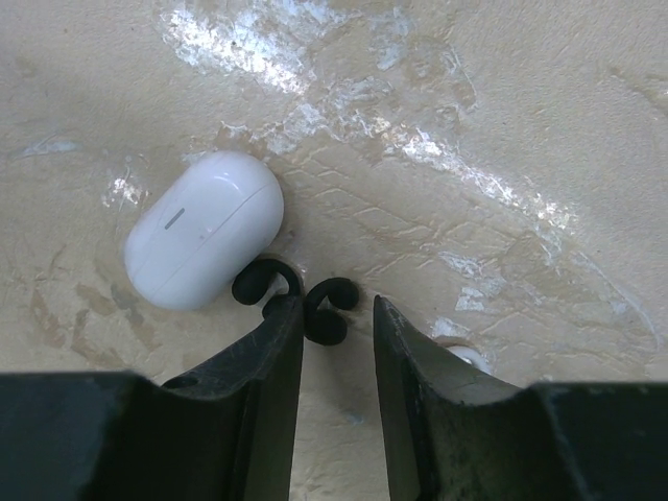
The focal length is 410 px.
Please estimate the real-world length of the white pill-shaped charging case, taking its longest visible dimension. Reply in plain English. I'd say 6.5 cm.
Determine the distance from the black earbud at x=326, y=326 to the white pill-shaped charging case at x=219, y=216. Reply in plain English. I'd say 5.9 cm.
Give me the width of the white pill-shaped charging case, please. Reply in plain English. Around 3.8 cm across.
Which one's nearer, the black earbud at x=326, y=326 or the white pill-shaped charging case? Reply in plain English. The white pill-shaped charging case sits closer.
